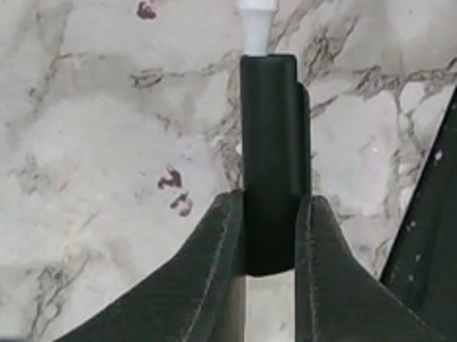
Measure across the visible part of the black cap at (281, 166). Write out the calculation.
Real size ≈ 1.3 cm
Edges: (243, 166), (309, 166)
Size in the image = 309 - 243 = 66 px
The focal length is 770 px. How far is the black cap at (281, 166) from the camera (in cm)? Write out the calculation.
Distance = focal length · real size / size in the image = 770 · 1.3 / 66 = 15.2 cm
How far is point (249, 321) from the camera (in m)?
0.112
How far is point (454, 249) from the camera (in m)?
0.321
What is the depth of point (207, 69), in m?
0.332
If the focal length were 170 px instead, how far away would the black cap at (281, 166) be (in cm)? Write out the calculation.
Distance = focal length · real size / size in the image = 170 · 1.3 / 66 = 3.3 cm
